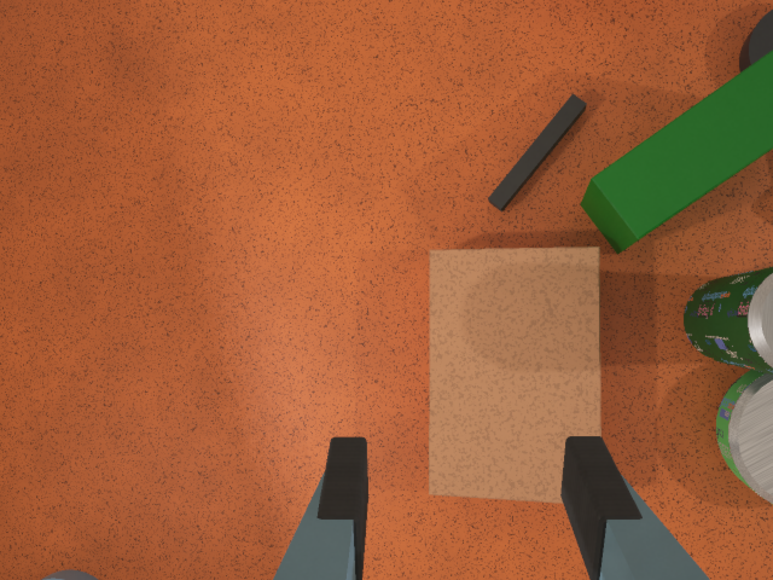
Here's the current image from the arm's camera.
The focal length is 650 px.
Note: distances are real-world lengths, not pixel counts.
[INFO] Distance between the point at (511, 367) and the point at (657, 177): 14 centimetres
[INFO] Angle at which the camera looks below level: 77°
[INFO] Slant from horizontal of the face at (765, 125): 0°
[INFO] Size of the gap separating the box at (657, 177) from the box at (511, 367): 1 centimetre
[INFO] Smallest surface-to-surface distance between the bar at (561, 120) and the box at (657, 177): 4 centimetres
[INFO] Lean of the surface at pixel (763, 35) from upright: 90°
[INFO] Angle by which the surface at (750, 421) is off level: 0°
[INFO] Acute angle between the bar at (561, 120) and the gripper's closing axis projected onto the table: 50°
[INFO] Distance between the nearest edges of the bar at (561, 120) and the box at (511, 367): 3 centimetres
